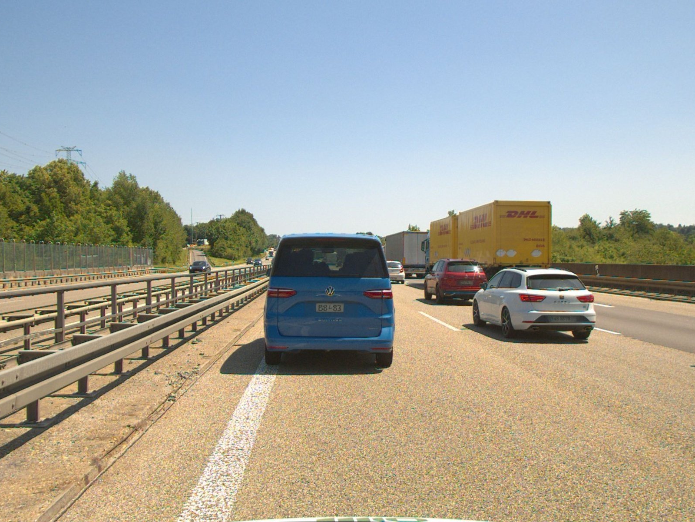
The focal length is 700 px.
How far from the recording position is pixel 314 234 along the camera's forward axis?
10.0 meters

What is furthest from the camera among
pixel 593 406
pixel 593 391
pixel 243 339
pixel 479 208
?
pixel 479 208

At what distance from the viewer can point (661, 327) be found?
57.6ft

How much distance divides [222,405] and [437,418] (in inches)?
89.6

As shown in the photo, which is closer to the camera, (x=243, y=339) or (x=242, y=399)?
(x=242, y=399)

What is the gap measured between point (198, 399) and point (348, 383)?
6.73 feet

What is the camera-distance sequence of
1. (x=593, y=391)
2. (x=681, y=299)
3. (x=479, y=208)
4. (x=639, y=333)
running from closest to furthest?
1. (x=593, y=391)
2. (x=639, y=333)
3. (x=681, y=299)
4. (x=479, y=208)

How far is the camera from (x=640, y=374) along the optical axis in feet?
32.6

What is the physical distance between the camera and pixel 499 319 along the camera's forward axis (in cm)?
1542

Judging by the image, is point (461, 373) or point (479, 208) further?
point (479, 208)

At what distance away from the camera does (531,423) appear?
6730mm

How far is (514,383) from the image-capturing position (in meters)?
8.91

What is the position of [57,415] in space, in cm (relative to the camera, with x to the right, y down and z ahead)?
(-269, 136, 647)

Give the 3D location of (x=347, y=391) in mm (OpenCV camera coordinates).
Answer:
(-4, 1465, 8308)

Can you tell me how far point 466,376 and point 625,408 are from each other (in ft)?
7.65

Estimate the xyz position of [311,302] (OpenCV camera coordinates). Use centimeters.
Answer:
(-50, 55, 962)

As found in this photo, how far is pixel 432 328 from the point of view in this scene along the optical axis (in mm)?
16448

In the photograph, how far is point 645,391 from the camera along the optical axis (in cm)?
864

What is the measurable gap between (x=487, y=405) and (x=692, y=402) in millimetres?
2398

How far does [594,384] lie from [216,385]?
15.8ft

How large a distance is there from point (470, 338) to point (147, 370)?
24.4ft

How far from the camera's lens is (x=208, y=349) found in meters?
11.4

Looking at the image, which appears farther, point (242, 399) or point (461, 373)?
point (461, 373)
